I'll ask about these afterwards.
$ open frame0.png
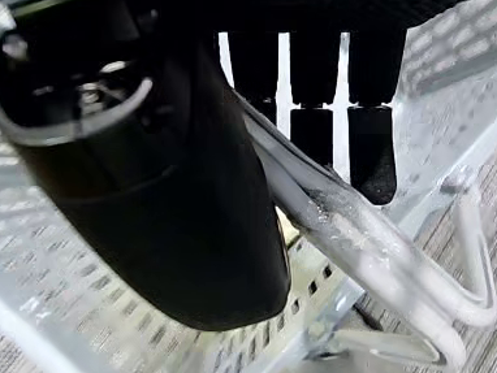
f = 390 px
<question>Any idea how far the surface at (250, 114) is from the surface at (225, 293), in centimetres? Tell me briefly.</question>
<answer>Around 4.2 cm.</answer>
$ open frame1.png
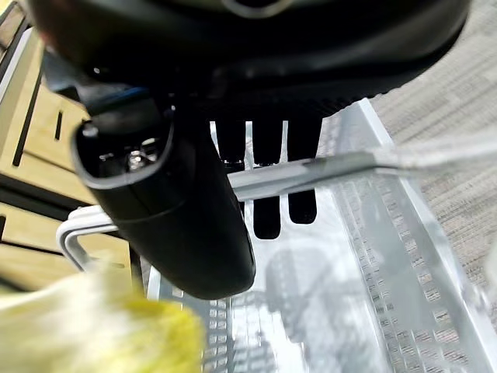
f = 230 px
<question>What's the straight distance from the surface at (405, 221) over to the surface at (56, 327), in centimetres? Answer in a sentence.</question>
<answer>That's roughly 24.4 cm.</answer>
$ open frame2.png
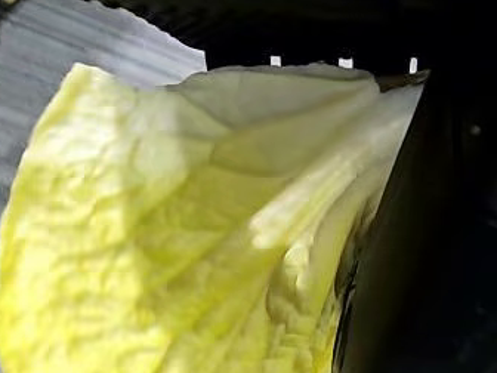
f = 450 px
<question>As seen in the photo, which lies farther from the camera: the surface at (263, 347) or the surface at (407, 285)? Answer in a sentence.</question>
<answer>It would be the surface at (263, 347).</answer>
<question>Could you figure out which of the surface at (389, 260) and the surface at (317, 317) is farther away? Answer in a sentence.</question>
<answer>The surface at (317, 317) is more distant.</answer>
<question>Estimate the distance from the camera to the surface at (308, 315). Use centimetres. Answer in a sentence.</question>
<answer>That's 8.7 cm.</answer>
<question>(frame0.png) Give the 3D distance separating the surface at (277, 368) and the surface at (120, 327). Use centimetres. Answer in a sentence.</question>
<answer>That's roughly 13.8 cm.</answer>
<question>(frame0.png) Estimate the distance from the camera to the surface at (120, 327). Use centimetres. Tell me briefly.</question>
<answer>About 30.3 cm from the camera.</answer>
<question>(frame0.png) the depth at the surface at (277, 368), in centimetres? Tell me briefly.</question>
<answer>21.8 cm from the camera.</answer>
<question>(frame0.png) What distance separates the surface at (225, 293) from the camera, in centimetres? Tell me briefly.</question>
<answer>Approximately 8.0 cm.</answer>
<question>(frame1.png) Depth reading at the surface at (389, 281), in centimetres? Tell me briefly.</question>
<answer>Looks like 26.0 cm.</answer>
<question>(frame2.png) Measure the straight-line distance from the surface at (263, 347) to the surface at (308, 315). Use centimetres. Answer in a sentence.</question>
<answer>It's about 1.1 cm.</answer>
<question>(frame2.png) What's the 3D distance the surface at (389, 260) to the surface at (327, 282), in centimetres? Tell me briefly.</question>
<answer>Around 2.3 cm, point to point.</answer>
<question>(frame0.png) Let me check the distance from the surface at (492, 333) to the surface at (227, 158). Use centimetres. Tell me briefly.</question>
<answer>60.2 cm or so.</answer>
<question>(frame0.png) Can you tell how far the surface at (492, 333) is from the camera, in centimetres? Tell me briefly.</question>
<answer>Around 52.2 cm.</answer>
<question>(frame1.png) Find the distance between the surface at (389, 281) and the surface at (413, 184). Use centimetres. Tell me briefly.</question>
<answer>Looks like 12.9 cm.</answer>
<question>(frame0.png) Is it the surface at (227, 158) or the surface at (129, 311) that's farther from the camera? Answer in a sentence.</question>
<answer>The surface at (129, 311) is deeper.</answer>
